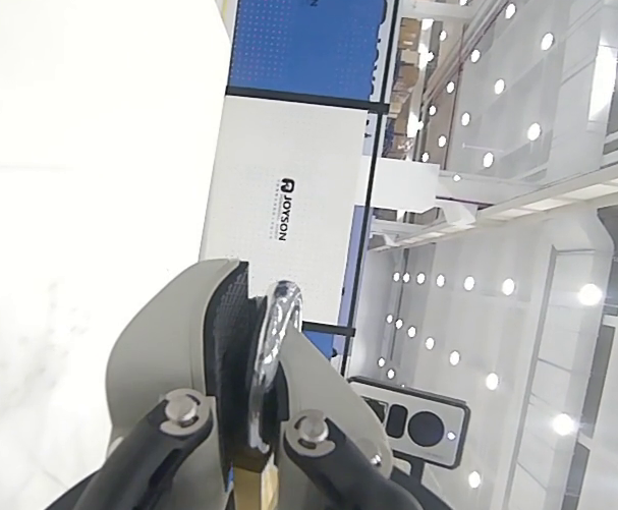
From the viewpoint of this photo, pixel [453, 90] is 8.50 m away.
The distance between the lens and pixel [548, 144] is 7.24 m.
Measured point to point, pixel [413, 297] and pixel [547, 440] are 2.96 m apart.
